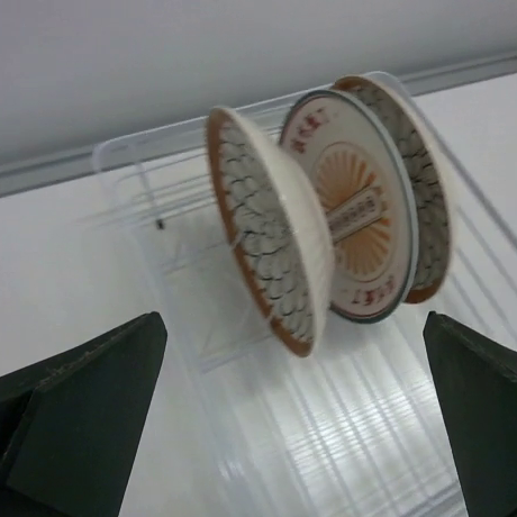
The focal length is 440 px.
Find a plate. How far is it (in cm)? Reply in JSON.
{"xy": [336, 139], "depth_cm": 36.0}
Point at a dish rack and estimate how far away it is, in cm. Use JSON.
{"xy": [328, 446], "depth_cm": 39.6}
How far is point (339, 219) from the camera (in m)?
0.389
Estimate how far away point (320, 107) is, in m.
0.354
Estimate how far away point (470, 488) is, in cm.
11.2
